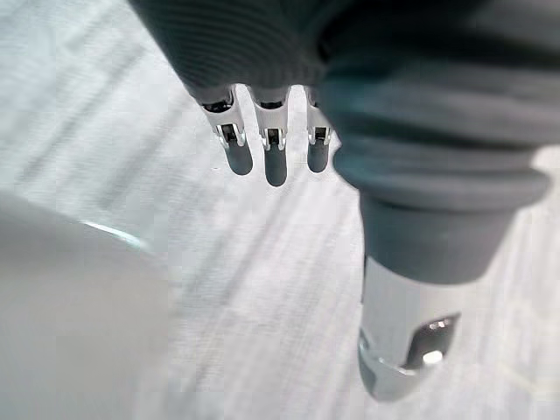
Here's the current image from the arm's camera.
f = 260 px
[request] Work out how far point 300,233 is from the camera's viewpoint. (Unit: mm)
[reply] 655
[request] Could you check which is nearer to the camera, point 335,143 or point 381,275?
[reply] point 381,275
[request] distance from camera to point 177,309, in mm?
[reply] 505
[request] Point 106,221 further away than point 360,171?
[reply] Yep.
